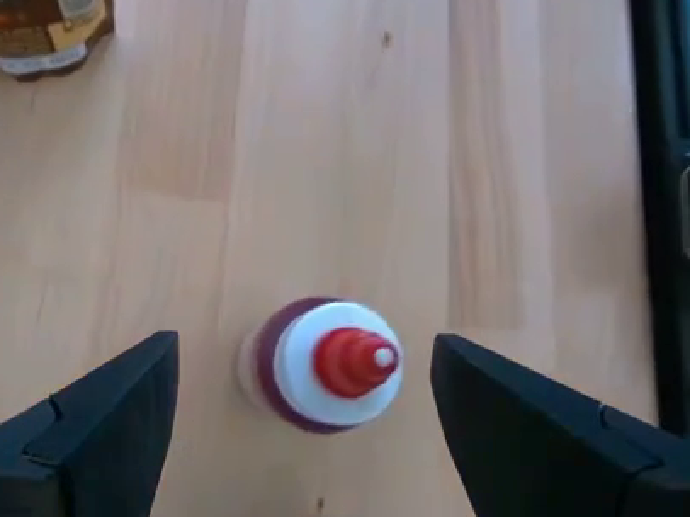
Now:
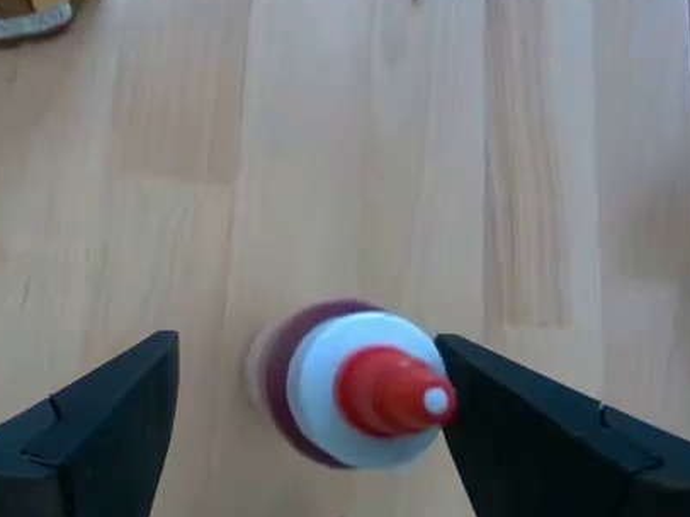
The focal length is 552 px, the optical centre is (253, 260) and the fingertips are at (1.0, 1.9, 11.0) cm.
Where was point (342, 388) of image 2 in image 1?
[318, 361]
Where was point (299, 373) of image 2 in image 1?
[284, 357]
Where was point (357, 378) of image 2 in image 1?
[331, 352]
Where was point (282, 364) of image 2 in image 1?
[269, 351]
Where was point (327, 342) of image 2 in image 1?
[305, 326]
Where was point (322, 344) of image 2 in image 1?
[301, 328]
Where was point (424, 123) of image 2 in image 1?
[395, 147]
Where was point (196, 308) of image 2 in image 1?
[194, 310]
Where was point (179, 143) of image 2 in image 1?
[179, 164]
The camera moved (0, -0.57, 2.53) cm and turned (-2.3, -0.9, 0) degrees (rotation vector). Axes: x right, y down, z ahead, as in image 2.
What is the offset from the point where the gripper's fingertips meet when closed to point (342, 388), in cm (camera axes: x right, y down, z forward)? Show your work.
Match in image 1: (318, 361)
Lens distortion: small
Corrected for the turn = (318, 361) rotated by (2.3, 0.9, 0) degrees = (326, 338)
Parallax in y = 338 - 388 = -50 px
Pixels from centre = 338 - 260 = 78 px
Depth = (focal length * move down - pixels from centre * move ahead) / parallax = (552 * (-0.57) - 78 * 2.53) / (-50) = (-314.64 - 197.34) / (-50) = -511.98 / (-50) = 10.2 cm
Right of the camera = (x - centre x) * depth / focal length = (342 - 253) * 10.2 / 552 = 1.6 cm
Down from the camera = (y - centre y) * depth / focal length = (388 - 260) * 10.2 / 552 = 2.4 cm
From the fingertips = (right, down, depth) - fingertips = (1.6, 2.4, 10.2) - (1.0, 1.9, 11.0) = (0.6, 0.5, -0.8) cm
Is that point where the fingertips would close? yes
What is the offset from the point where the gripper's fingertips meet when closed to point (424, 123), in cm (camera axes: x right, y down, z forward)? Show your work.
Match in image 1: (395, 147)
Lens distortion: small
Corrected for the turn = (395, 147) rotated by (2.3, 0.9, 0) degrees = (406, 123)
Parallax in x = 406 - 424 = -18 px
Pixels from centre = 406 - 253 = 153 px
Depth = (focal length * move right - pixels from centre * move ahead) / parallax = (552 * 0 - 153 * 2.53) / (-18) = (0 - 387.09) / (-18) = -387.09 / (-18) = 21.5 cm
Right of the camera = (x - centre x) * depth / focal length = (424 - 253) * 21.5 / 552 = 6.7 cm
Down from the camera = (y - centre y) * depth / focal length = (123 - 260) * 21.5 / 552 = -5.3 cm
From the fingertips = (right, down, depth) - fingertips = (6.7, -5.3, 21.5) - (1.0, 1.9, 11.0) = (5.7, -7.2, 10.5) cm
Is that point where the fingertips would close? no
